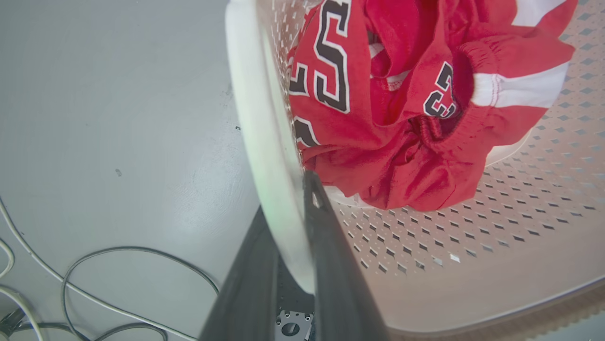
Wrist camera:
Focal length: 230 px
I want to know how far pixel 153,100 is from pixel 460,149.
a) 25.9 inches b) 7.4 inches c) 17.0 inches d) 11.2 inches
c) 17.0 inches
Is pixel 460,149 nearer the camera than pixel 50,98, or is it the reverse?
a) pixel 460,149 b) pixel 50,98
a) pixel 460,149
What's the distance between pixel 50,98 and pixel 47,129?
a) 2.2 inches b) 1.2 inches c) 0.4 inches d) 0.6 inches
a) 2.2 inches
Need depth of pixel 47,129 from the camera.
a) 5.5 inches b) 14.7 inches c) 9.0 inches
b) 14.7 inches
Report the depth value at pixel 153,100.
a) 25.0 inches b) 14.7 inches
b) 14.7 inches
